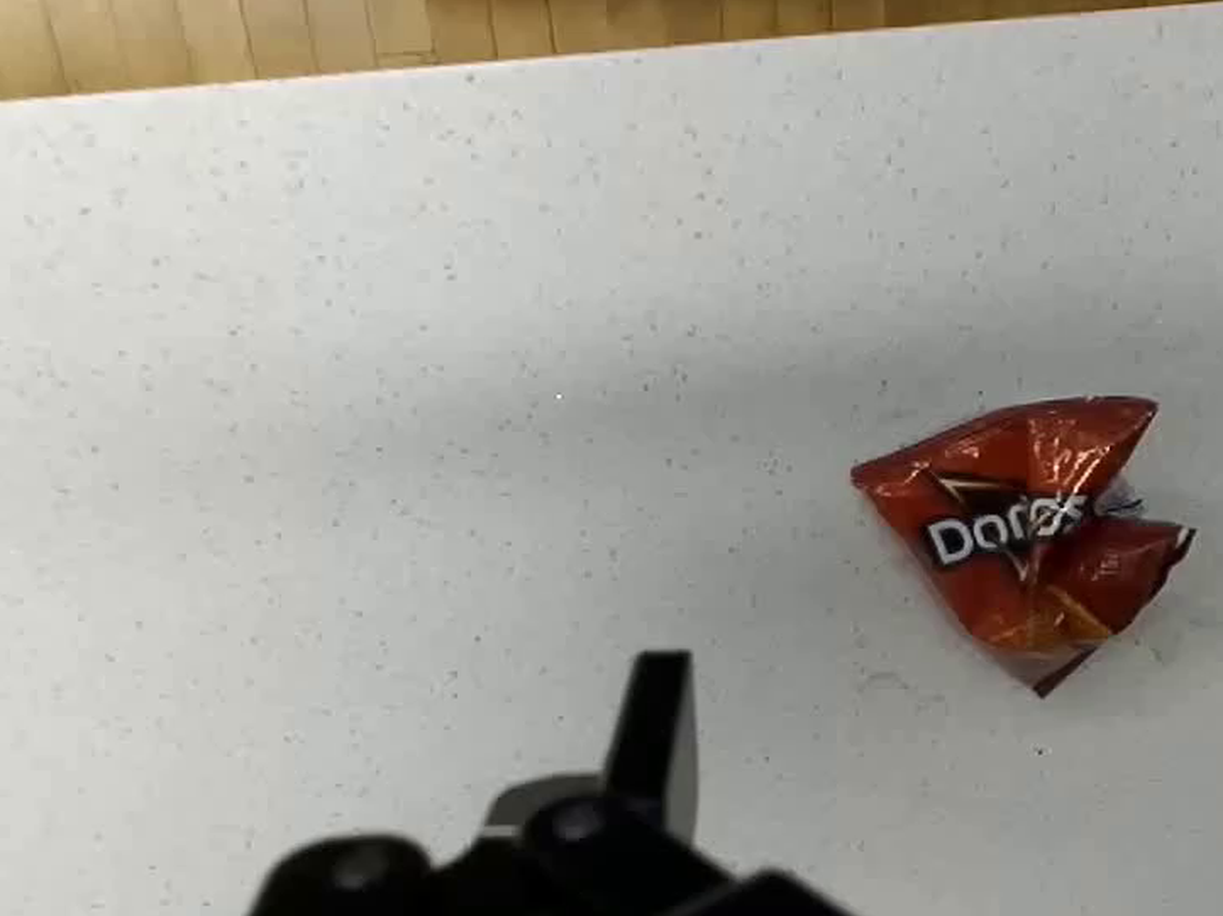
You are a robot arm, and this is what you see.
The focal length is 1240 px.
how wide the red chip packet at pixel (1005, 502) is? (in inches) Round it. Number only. 5
